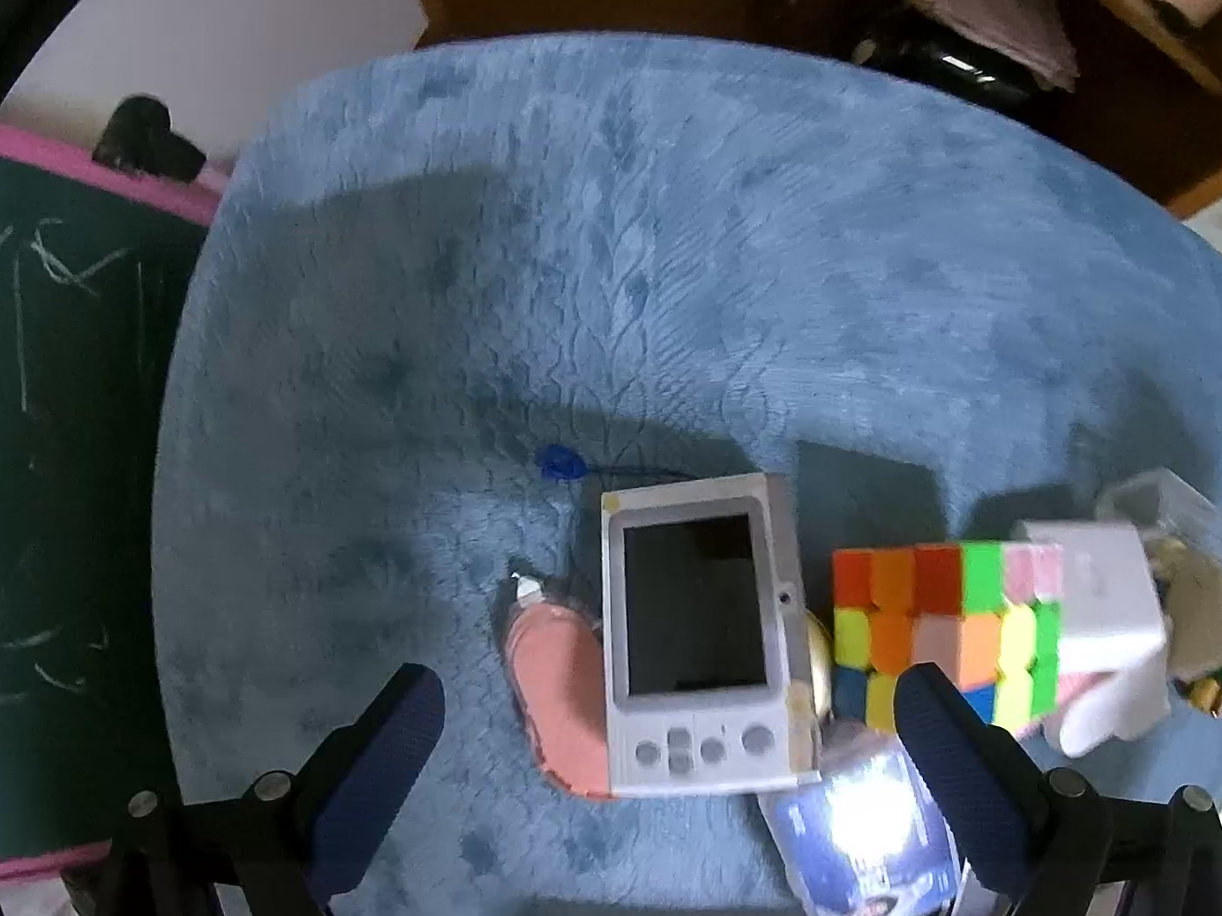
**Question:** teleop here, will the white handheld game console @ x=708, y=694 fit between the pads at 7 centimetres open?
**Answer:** Yes

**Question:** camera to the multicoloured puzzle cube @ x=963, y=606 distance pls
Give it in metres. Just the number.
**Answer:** 0.109

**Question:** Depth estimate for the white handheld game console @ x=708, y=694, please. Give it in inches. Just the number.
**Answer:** 5.0

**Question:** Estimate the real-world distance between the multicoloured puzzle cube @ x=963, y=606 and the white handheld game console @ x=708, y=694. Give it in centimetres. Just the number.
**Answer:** 6.4

